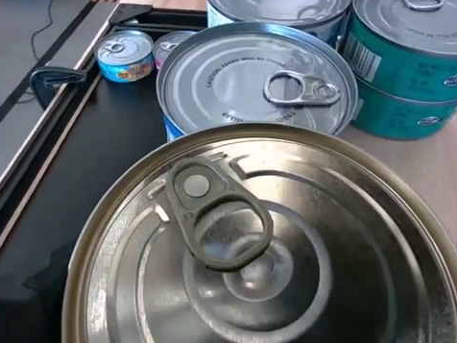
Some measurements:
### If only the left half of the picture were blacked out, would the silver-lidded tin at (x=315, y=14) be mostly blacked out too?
No.

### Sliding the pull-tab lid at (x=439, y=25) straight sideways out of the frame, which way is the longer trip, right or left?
Left.

